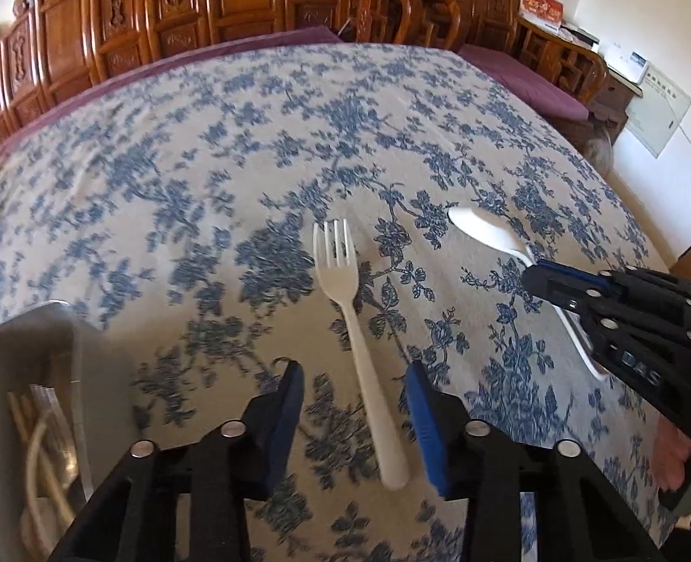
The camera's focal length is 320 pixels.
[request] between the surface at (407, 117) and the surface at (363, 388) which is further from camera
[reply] The surface at (407, 117).
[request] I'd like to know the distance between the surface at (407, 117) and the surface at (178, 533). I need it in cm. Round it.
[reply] About 40 centimeters.
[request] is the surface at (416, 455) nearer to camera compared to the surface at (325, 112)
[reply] Yep.
